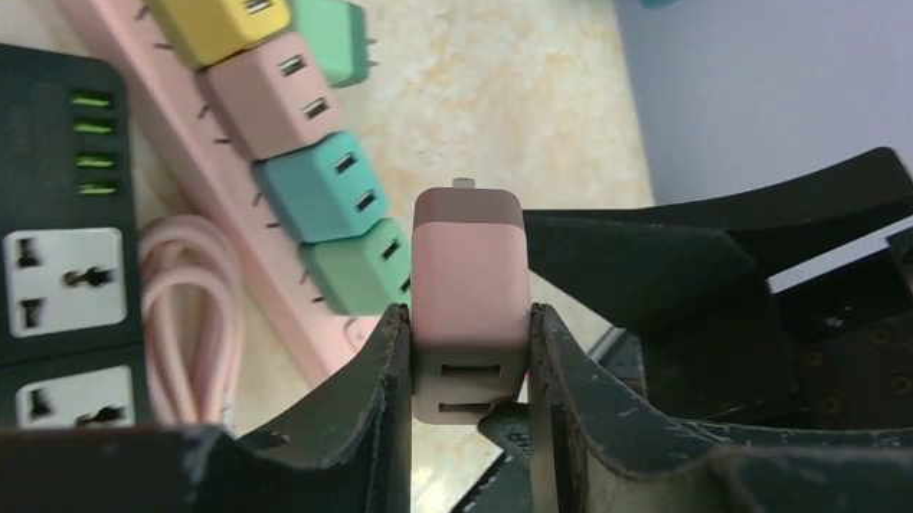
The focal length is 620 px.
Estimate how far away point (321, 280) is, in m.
0.28
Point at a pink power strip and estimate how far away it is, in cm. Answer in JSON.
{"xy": [173, 123], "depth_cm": 24.3}
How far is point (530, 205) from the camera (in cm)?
49.9
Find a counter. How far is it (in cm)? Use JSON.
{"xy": [501, 67], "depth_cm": 47.7}
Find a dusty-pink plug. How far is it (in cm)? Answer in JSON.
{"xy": [470, 254], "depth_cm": 13.8}
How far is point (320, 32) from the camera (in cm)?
30.6
